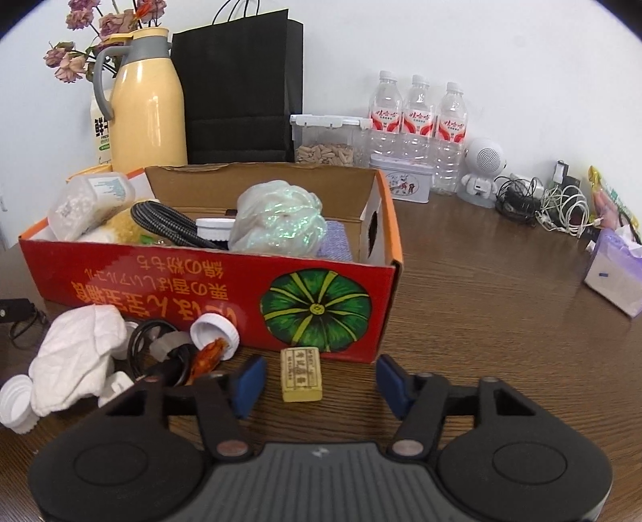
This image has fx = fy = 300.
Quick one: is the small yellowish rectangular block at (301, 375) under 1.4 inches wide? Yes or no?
yes
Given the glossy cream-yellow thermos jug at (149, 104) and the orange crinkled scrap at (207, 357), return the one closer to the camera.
the orange crinkled scrap
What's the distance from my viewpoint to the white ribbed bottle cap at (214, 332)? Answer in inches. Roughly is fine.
7 inches
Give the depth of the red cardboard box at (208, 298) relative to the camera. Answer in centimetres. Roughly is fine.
16 centimetres
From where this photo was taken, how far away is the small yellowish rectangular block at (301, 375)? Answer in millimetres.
155 millimetres
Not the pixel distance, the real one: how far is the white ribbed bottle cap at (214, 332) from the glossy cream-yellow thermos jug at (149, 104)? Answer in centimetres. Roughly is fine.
40 centimetres
